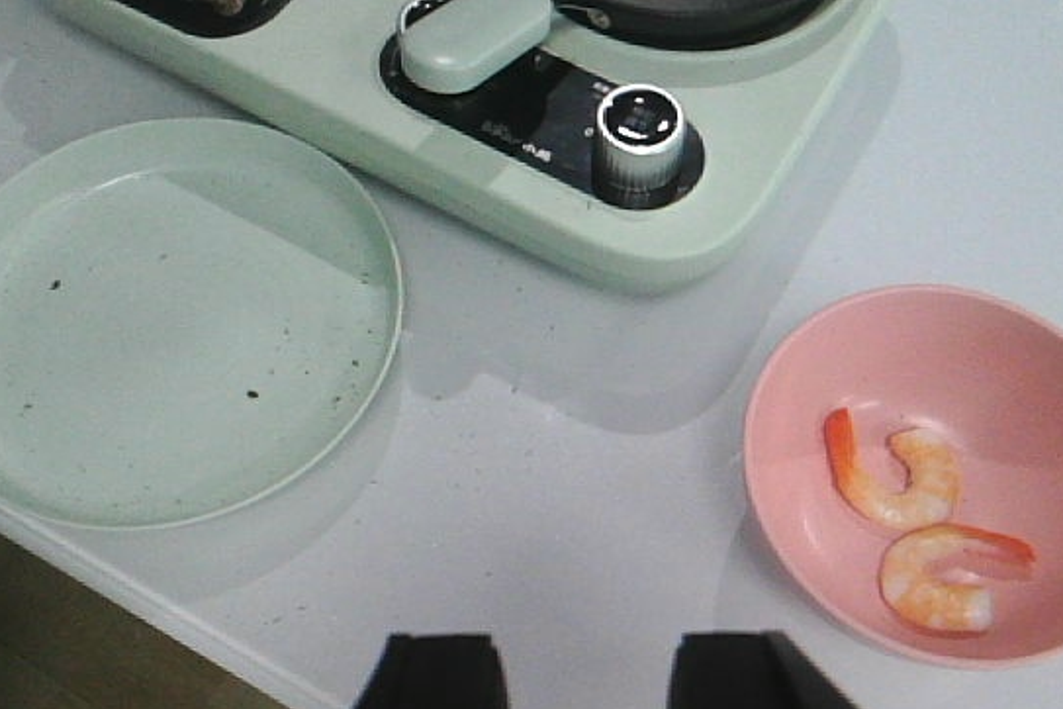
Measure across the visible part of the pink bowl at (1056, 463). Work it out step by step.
Actual size ≈ 12.5 cm
Opposite edges: (870, 637), (1030, 316)
Size in the image = √((1030 - 870)² + (637 - 316)²) = 359 px
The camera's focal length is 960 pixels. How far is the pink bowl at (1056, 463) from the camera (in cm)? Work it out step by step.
Depth = focal length × actual size / size in the image = 960 × 12.5 / 359 = 33.4 cm
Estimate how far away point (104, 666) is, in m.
1.105
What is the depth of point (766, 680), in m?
0.101
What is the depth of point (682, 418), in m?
0.386
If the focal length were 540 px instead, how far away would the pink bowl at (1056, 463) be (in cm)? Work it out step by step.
Depth = focal length × actual size / size in the image = 540 × 12.5 / 359 = 18.8 cm
